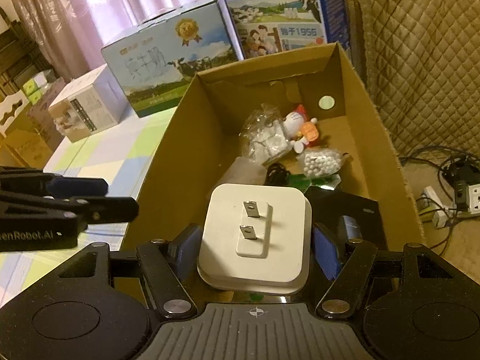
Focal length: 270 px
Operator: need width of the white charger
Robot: roughly 51 millimeters
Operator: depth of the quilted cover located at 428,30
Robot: 451 millimeters.
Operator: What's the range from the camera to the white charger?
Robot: Roughly 120 millimeters.
